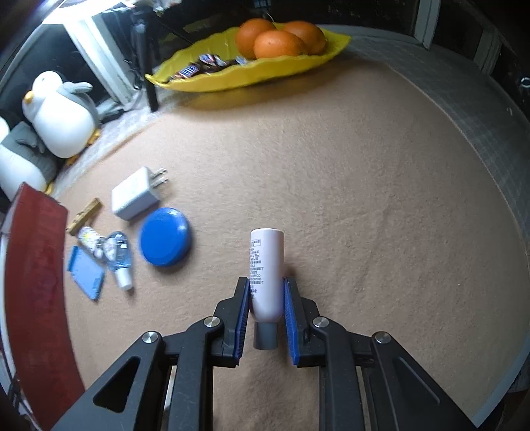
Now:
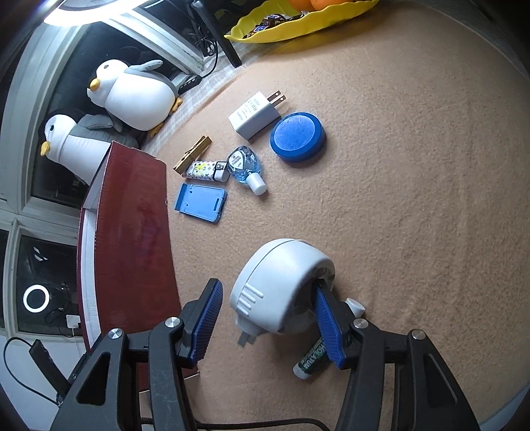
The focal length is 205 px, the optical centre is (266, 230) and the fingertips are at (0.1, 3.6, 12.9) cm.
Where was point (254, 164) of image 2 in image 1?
[123, 258]
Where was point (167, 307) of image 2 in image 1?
[64, 364]
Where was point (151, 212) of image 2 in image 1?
[51, 264]
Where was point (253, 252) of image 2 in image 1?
[123, 341]
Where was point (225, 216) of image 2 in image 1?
[102, 298]
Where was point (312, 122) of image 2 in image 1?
[180, 224]
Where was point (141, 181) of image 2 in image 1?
[43, 229]
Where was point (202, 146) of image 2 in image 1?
[92, 210]
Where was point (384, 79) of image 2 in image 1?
[284, 171]
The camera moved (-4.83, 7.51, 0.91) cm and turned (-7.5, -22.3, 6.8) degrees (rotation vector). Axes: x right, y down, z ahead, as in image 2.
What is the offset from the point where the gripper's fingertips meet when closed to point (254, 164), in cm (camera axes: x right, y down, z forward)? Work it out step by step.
Match in image 1: (123, 258)
Lens distortion: too large to triangulate
Depth ≈ 18.4 cm
Right of the camera ≈ -1.1 cm
Down from the camera ≈ -6.1 cm
From the fingertips = (right, down, depth) − fingertips = (-1.1, -6.1, 18.4) − (0.1, 3.6, 12.9) = (-1.2, -9.7, 5.5) cm
If I closed now, would that point be between the fingertips? no
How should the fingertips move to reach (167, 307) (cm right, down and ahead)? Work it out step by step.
Match in image 1: (64, 364)
Lens distortion: too large to triangulate
Depth ≈ 19.7 cm
Right of the camera ≈ -11.0 cm
Down from the camera ≈ 8.6 cm
From the fingertips = (right, down, depth) − fingertips = (-11.0, 8.6, 19.7) − (0.1, 3.6, 12.9) = (-11.1, 5.0, 6.8) cm
If I closed now, would that point be between the fingertips? no
